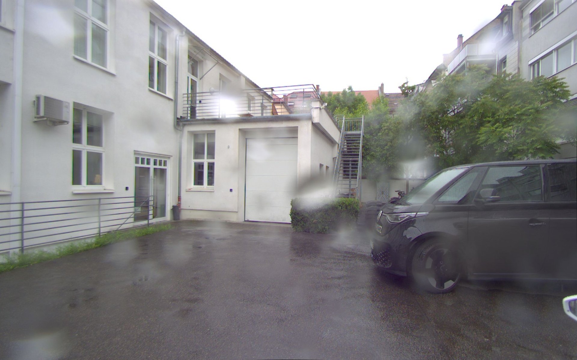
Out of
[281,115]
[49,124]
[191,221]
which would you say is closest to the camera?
[49,124]

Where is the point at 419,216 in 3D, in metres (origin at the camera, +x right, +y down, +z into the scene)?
(1.90, 0.49, 4.35)

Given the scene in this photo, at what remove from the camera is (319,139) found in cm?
1303

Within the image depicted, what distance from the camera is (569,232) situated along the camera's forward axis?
3883 millimetres

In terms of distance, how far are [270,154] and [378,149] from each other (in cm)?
1114

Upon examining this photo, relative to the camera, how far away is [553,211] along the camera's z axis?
398 centimetres

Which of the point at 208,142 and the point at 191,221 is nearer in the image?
the point at 191,221

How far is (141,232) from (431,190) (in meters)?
7.10

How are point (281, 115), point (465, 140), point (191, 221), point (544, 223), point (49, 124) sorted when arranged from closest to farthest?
point (544, 223) < point (49, 124) < point (281, 115) < point (191, 221) < point (465, 140)

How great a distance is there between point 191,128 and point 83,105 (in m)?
4.06

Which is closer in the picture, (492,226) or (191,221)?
(492,226)

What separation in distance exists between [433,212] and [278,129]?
8449 mm

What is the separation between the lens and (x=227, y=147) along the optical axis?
39.0 feet

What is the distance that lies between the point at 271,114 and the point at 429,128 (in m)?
8.83

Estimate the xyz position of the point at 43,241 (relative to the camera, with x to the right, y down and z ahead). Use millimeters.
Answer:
(-6252, 1441, 7491)

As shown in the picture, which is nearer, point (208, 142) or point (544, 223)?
point (544, 223)

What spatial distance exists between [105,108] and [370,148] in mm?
16407

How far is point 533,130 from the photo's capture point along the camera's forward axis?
1224cm

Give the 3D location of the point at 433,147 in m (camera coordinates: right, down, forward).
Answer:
(7.27, -1.72, 15.09)

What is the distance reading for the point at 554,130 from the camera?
12067 millimetres

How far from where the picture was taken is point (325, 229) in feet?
29.3

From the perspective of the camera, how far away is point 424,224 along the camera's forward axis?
4223 mm

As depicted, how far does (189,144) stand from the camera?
12.7 meters
